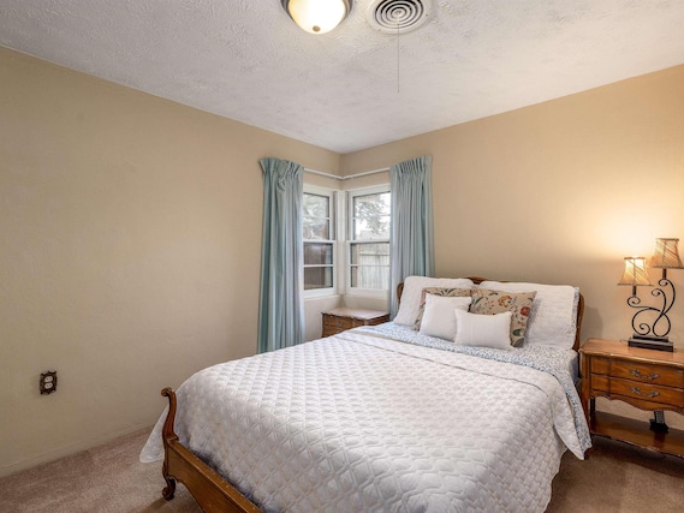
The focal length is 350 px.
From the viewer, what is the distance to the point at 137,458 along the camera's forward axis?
2.23m

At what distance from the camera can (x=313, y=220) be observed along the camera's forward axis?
4.02 meters

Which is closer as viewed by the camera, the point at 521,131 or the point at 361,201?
the point at 521,131

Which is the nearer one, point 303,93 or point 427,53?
point 427,53

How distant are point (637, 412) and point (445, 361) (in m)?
1.63

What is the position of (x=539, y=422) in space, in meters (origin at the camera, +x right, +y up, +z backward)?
(0.85, -0.72, -1.50)

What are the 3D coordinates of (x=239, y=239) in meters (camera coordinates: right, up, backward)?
(-0.94, 0.16, -3.20)

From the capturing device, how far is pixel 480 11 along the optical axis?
172 cm

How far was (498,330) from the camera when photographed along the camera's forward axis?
2263mm

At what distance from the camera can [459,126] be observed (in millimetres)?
3231

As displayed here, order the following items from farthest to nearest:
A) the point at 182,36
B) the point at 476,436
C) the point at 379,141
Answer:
the point at 379,141, the point at 182,36, the point at 476,436

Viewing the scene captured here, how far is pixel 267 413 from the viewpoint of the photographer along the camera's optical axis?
1.42 meters

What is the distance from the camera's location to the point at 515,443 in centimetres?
129

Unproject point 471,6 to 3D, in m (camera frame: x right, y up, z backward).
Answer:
(0.63, 1.22, -1.69)

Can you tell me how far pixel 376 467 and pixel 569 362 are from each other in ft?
5.40

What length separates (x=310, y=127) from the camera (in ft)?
10.9

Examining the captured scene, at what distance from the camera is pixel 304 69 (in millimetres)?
2261

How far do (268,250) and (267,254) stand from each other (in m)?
0.04

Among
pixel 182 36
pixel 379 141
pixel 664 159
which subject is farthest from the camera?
pixel 379 141

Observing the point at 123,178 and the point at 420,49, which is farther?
the point at 123,178

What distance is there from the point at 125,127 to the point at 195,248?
1.00 metres

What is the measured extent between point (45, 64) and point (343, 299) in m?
3.25

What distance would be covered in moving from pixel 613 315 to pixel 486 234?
1.09m
